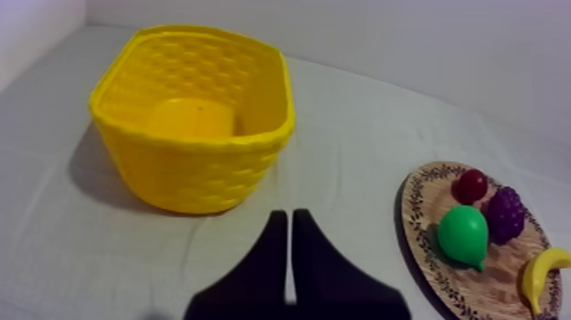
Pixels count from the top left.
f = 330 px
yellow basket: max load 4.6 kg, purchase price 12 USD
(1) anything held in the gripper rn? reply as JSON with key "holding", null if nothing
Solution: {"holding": null}
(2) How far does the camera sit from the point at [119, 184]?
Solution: 35.4 cm.
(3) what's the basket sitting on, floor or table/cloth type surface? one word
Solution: cloth
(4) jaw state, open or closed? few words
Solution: closed or nearly closed
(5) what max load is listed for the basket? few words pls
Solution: 4.6 kg
